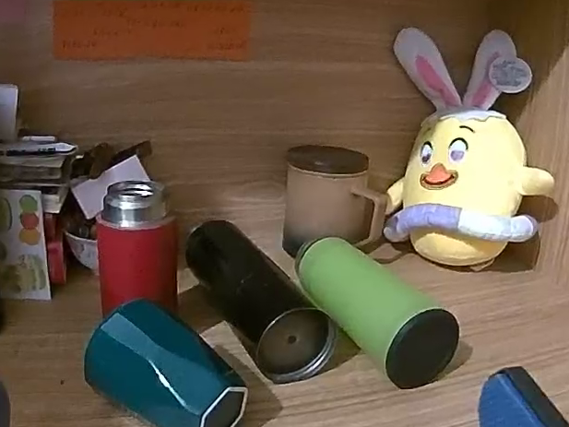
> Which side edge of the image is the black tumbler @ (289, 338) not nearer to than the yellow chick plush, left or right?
right
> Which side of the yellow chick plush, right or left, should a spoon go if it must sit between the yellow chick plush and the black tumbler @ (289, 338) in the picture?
left
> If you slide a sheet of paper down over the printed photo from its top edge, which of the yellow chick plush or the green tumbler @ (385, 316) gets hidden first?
the yellow chick plush
